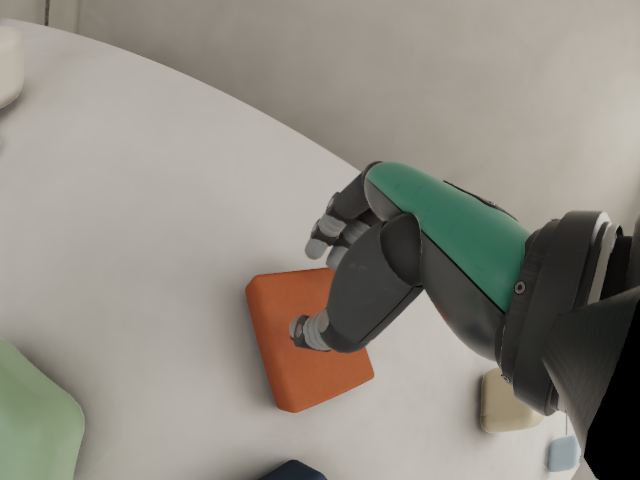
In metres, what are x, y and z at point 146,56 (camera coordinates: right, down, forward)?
(-1.164, -1.231, 1.119)

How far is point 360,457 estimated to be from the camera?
21.1 centimetres

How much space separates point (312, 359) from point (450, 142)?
1.46 m

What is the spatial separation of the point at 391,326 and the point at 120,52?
72.0 cm

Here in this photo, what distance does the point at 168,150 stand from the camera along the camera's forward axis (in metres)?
0.28

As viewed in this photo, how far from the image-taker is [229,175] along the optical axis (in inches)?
12.29

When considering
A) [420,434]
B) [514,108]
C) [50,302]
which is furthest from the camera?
[514,108]

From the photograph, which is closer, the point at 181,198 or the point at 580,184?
the point at 181,198

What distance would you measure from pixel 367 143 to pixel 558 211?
5.104 feet

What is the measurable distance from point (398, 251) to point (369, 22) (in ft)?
4.32

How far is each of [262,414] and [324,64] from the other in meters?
1.40

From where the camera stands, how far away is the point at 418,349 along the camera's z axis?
13.02 inches

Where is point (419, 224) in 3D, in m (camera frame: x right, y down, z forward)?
(0.037, -0.006, 0.090)

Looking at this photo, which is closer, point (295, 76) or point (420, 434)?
point (420, 434)

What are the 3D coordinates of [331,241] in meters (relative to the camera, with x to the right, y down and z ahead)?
(0.010, 0.001, 0.225)

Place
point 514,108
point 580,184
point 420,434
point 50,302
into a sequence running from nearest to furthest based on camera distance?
point 50,302, point 420,434, point 514,108, point 580,184

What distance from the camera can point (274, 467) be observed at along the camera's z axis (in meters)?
0.17

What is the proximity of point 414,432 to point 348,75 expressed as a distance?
140.6 centimetres

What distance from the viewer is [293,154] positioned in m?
0.40

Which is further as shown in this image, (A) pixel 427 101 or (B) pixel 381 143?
(B) pixel 381 143

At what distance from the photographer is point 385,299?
0.325ft

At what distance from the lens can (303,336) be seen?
154mm

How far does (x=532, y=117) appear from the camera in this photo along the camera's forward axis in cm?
96.4
